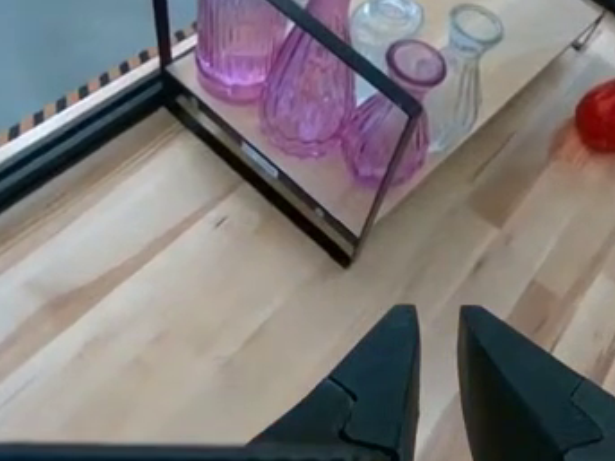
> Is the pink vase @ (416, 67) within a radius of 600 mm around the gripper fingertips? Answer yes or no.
Yes
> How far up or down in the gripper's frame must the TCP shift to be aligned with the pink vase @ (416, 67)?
Up 29 mm
